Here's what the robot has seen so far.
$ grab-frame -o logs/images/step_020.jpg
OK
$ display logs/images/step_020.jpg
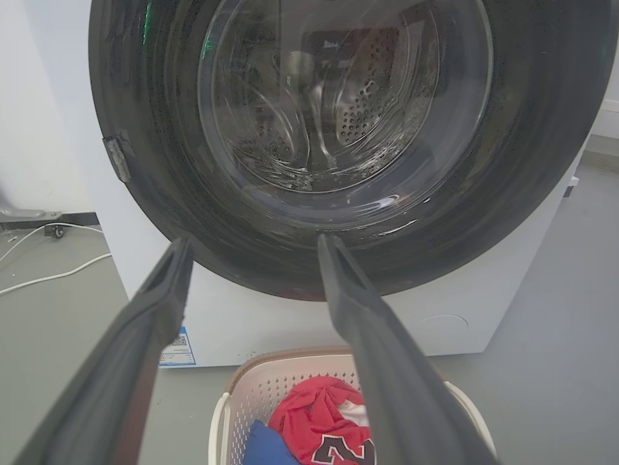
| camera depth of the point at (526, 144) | 343 millimetres |
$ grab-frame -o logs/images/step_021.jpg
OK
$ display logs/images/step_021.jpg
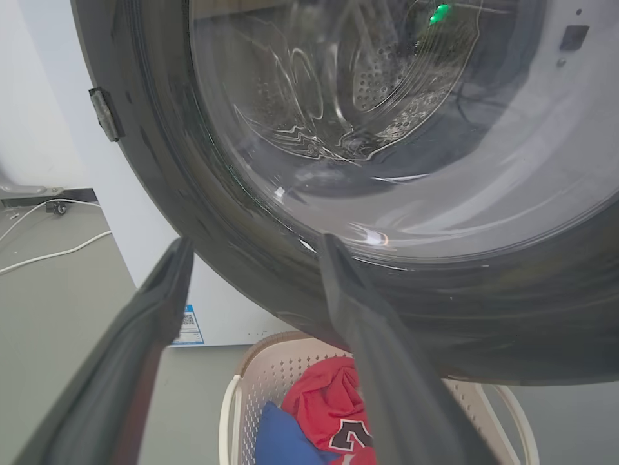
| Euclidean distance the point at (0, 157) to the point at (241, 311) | 995 millimetres |
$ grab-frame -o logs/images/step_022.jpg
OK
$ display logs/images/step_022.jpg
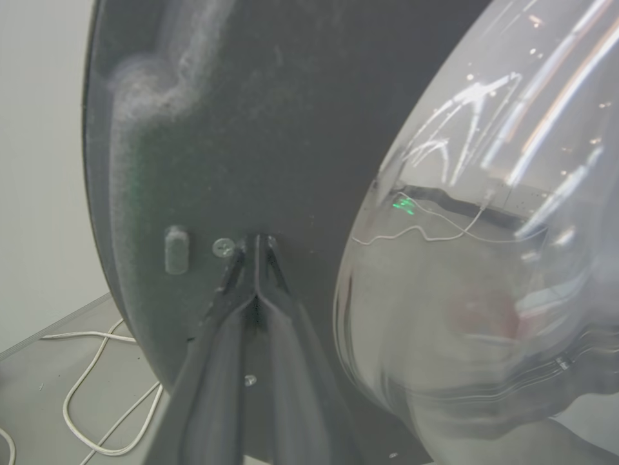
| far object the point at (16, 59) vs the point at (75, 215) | The point at (75, 215) |
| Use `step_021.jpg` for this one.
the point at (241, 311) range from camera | 484 millimetres |
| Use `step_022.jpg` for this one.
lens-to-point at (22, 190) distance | 531 millimetres |
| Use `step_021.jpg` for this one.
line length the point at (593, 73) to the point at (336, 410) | 460 millimetres |
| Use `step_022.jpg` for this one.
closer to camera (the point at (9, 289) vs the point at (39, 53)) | The point at (39, 53) |
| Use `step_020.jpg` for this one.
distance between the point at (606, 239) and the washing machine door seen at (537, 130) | 898 millimetres |
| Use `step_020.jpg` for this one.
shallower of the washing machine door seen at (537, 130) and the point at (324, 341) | The washing machine door seen at (537, 130) |
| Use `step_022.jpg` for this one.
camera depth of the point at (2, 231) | 535 millimetres |
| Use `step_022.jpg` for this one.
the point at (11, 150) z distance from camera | 490 millimetres |
